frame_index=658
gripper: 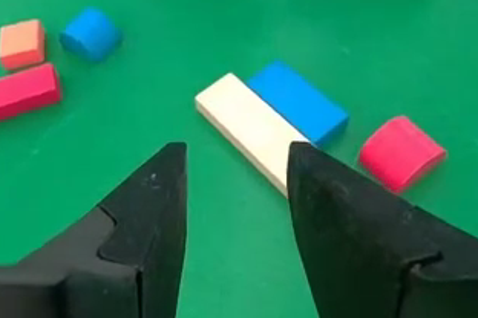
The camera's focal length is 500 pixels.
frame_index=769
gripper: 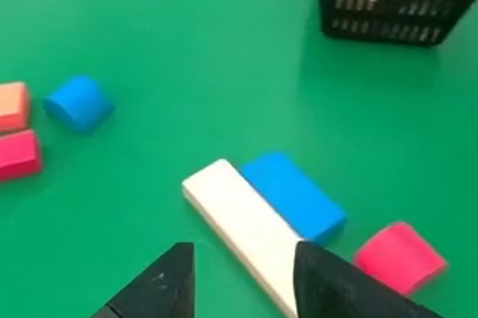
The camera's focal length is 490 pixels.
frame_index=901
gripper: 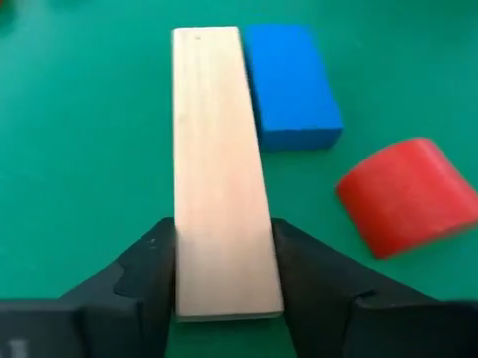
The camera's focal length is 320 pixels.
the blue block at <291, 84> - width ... 2.8 cm
